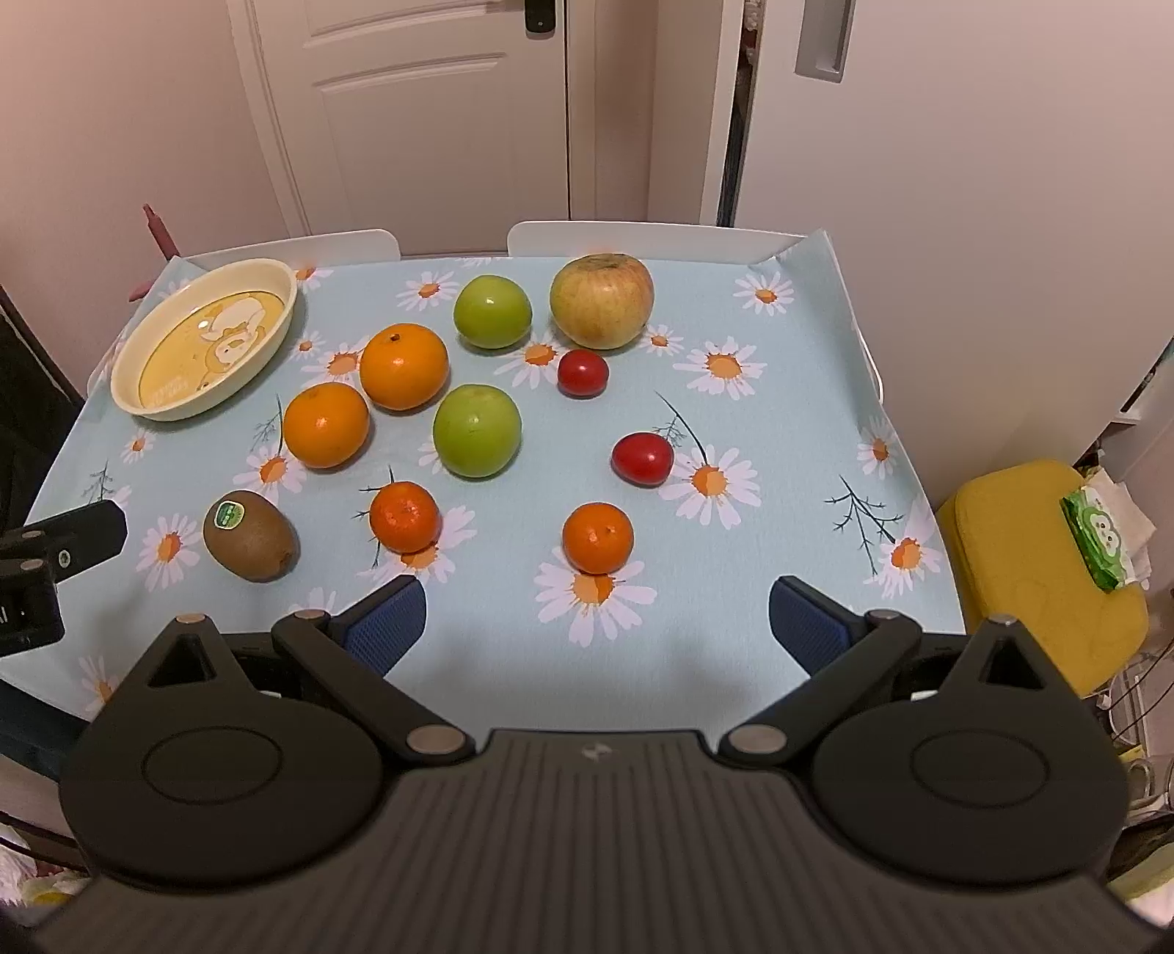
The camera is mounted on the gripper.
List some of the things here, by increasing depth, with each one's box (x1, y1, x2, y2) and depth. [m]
- brown kiwi: [203, 489, 299, 582]; 0.263 m
- large orange: [562, 503, 634, 575]; 0.275 m
- large orange: [368, 481, 442, 554]; 0.279 m
- green apple: [433, 384, 522, 478]; 0.301 m
- large orange: [282, 382, 370, 468]; 0.307 m
- red cherry tomato: [611, 432, 674, 487]; 0.313 m
- large orange: [360, 323, 449, 411]; 0.334 m
- yellow red apple: [550, 253, 654, 349]; 0.353 m
- red cherry tomato: [558, 349, 609, 398]; 0.355 m
- green apple: [453, 274, 532, 349]; 0.367 m
- cream oval plate: [111, 259, 297, 420]; 0.408 m

